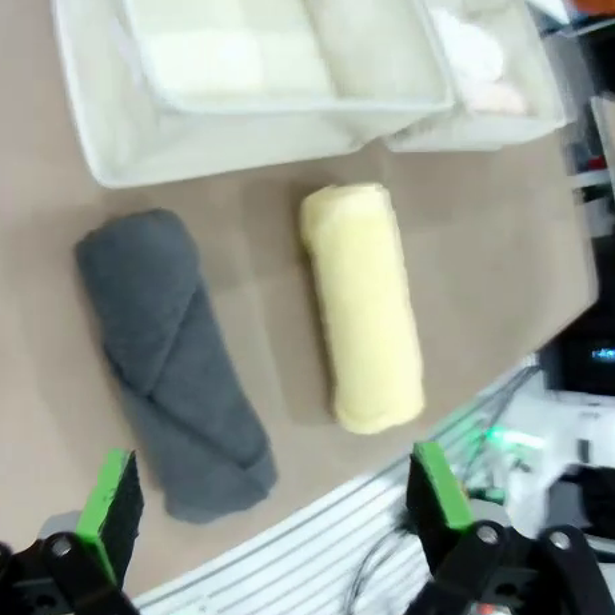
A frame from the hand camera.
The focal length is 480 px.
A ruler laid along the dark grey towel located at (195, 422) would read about 0.202 m.
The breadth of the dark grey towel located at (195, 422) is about 0.071 m.
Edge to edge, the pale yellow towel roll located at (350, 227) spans 0.076 m.
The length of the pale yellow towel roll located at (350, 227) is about 0.205 m.
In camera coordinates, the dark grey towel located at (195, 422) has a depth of 0.297 m.
